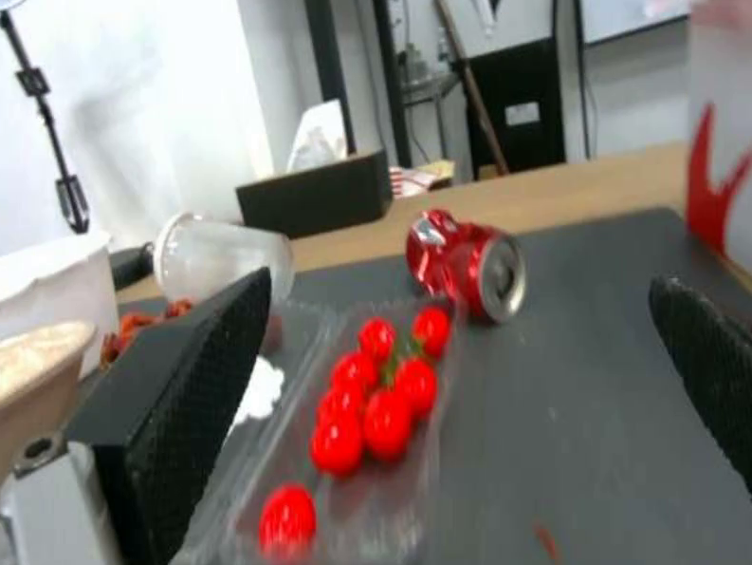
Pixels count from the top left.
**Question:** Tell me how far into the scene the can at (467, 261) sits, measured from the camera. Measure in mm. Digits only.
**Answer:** 369

